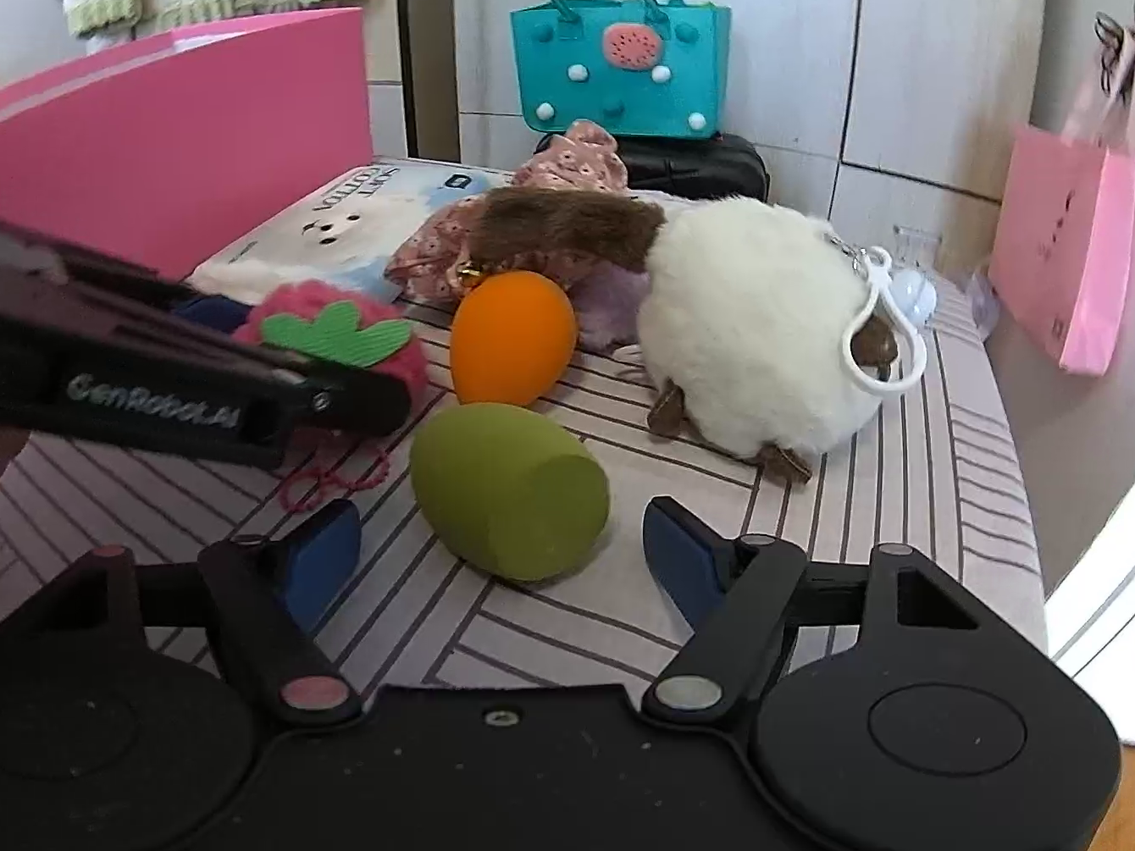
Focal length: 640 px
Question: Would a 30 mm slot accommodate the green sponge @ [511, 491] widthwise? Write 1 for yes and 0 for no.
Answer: 0

